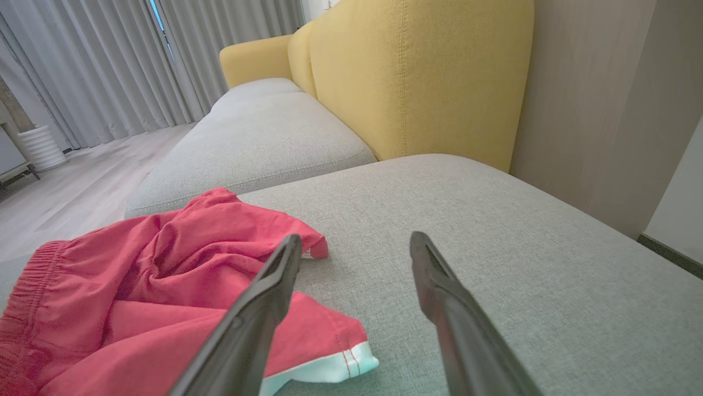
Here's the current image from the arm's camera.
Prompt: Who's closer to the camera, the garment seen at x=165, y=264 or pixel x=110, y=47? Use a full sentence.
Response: Depth-wise, of the garment seen at x=165, y=264 and pixel x=110, y=47, the nearer is the garment seen at x=165, y=264.

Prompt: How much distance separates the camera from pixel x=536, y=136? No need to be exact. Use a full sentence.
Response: The camera sees pixel x=536, y=136 at a depth of 58 centimeters.

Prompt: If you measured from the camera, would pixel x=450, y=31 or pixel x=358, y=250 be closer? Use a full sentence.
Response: Out of pixel x=450, y=31 and pixel x=358, y=250, closest to the camera is pixel x=358, y=250.

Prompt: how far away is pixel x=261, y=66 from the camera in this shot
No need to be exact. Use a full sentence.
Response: Pixel x=261, y=66 appears at a camera distance of 235 centimeters.

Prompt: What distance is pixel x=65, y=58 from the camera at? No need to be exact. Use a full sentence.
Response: The estimated depth of pixel x=65, y=58 from the camera is 255 centimeters.

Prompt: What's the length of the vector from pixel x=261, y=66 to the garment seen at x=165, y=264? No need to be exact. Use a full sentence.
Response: The real-world distance between pixel x=261, y=66 and the garment seen at x=165, y=264 is approximately 264 centimeters.

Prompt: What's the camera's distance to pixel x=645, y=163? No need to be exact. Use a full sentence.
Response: The z-distance from the camera to pixel x=645, y=163 is 49 centimeters.

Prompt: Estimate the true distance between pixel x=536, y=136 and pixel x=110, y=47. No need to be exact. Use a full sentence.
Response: A string stretched from pixel x=536, y=136 to pixel x=110, y=47 would measure 386 centimeters.

